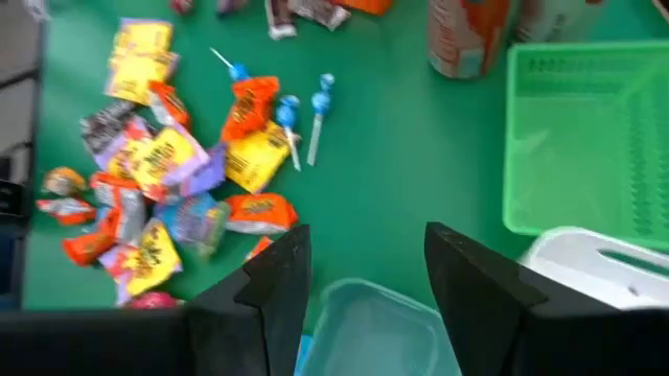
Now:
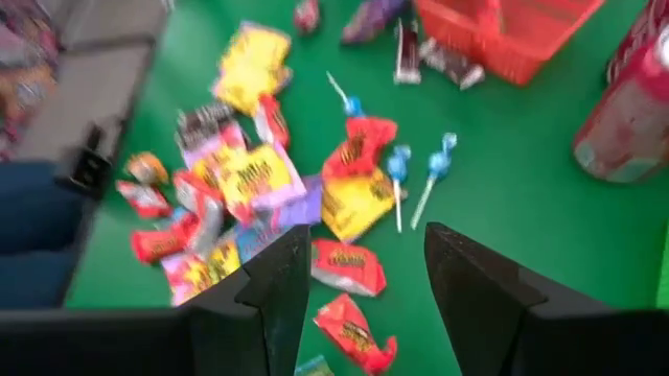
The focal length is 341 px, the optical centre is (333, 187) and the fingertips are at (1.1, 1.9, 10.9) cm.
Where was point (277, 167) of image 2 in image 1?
[180, 145]
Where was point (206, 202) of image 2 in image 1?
[123, 193]
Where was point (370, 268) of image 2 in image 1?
[280, 209]
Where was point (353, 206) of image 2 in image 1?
[256, 160]
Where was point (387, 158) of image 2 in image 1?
[276, 109]
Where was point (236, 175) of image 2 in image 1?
[145, 162]
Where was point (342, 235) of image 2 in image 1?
[251, 188]
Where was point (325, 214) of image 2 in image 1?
[233, 174]
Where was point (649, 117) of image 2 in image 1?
[451, 13]
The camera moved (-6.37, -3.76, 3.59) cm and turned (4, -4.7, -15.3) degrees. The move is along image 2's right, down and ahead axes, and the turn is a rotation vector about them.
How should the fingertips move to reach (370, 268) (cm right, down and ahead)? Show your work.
Same point in image 1: (280, 209)
Lens distortion: small
Without the rotation = (280, 209) rotated by (-4, 4.7, 15.3) degrees = (301, 221)
Disparity in x = 301 − 370 = -69 px
Pixels from centre = 301 − 333 = -32 px
Depth = (focal length × move right − pixels from centre × move ahead) ÷ disparity = (341 × (-6.37) − (-32) × 3.59) ÷ (-69) = (-2172.17 − (-114.88)) ÷ (-69) = -2057.29 ÷ (-69) = 29.8 cm
Right of the camera = (x − centre x) × depth ÷ focal length = (370 − 333) × 29.8 ÷ 341 = 3.2 cm
Down from the camera = (y − centre y) × depth ÷ focal length = (268 − 187) × 29.8 ÷ 341 = 7.1 cm
From the fingertips = (right, down, depth) − fingertips = (3.2, 7.1, 29.8) − (1.1, 1.9, 10.9) = (2.1, 5.2, 18.9) cm
Would closing now pinch that exact spot? no
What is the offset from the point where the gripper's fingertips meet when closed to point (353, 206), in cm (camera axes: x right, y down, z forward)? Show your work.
Same point in image 1: (256, 160)
Lens distortion: small
Without the rotation = (256, 160) rotated by (-4, 4.7, 15.3) degrees = (291, 169)
Disparity in x = 291 − 353 = -62 px
Pixels from centre = 291 − 333 = -42 px
Depth = (focal length × move right − pixels from centre × move ahead) ÷ disparity = (341 × (-6.37) − (-42) × 3.59) ÷ (-62) = (-2172.17 − (-150.78)) ÷ (-62) = -2021.39 ÷ (-62) = 32.6 cm
Right of the camera = (x − centre x) × depth ÷ focal length = (353 − 333) × 32.6 ÷ 341 = 1.9 cm
Down from the camera = (y − centre y) × depth ÷ focal length = (206 − 187) × 32.6 ÷ 341 = 1.8 cm
From the fingertips = (right, down, depth) − fingertips = (1.9, 1.8, 32.6) − (1.1, 1.9, 10.9) = (0.8, -0.1, 21.7) cm
Would closing now pinch that exact spot? no
